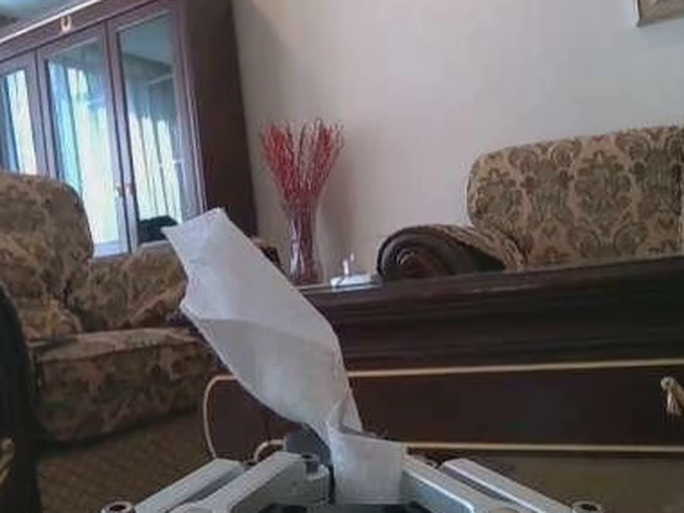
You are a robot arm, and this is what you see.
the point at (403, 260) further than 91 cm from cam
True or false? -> True
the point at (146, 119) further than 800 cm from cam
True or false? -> False
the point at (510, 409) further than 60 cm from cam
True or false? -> True
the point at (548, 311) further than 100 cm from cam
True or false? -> False
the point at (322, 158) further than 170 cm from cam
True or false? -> True
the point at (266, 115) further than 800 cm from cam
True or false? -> False
